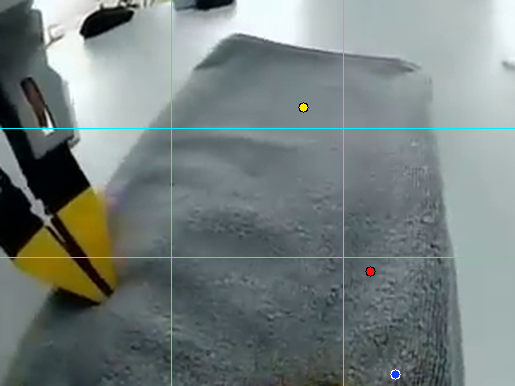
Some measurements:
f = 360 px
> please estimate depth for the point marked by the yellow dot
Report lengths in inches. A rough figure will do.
10in
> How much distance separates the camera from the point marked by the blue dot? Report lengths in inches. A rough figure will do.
4in
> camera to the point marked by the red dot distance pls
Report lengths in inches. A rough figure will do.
6in
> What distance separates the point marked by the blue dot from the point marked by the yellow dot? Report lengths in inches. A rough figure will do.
7in
